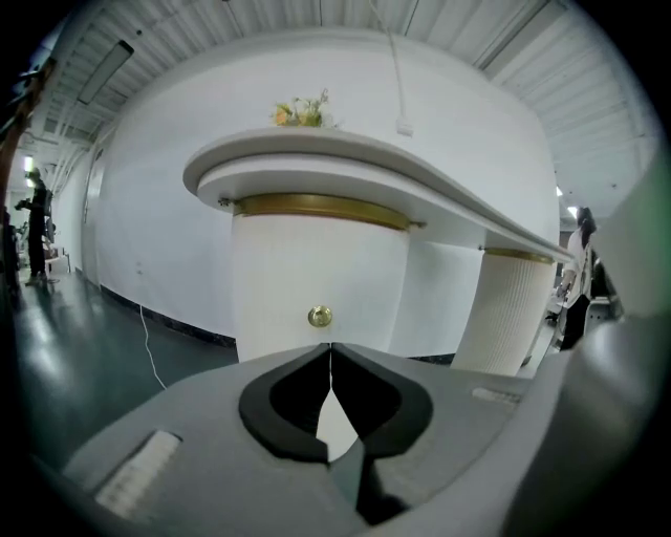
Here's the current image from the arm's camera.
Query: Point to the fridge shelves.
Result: Not in the image
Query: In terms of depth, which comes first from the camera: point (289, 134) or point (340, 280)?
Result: Point (289, 134)
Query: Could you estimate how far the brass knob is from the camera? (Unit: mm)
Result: Approximately 178 millimeters
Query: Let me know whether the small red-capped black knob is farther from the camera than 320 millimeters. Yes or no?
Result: Not found
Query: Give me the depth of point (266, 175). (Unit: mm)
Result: Approximately 124 millimeters
